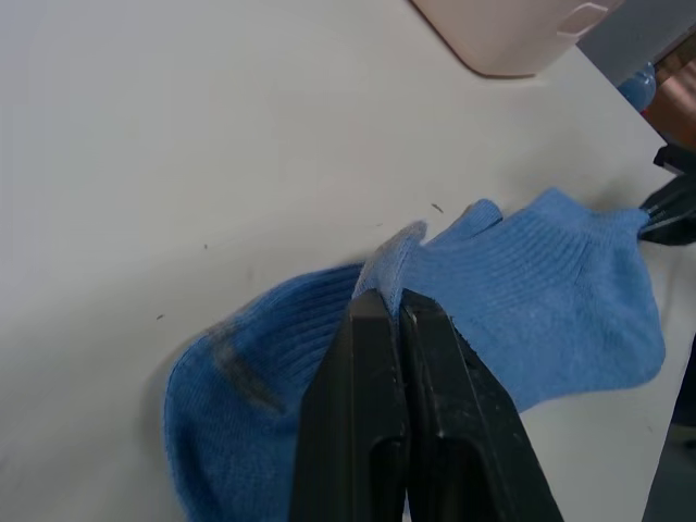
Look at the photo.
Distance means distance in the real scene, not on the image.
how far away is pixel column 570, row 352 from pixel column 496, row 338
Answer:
0.043 m
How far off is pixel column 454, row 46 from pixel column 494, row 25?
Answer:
0.034 m
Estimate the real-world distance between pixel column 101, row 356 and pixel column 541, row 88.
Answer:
0.443 m
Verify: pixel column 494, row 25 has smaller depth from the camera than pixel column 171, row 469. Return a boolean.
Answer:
False
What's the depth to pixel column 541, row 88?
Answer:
0.419 m
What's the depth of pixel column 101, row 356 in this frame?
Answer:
0.108 m
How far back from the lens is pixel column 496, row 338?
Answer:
0.160 m
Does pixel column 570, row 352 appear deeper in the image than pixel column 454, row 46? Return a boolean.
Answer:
False
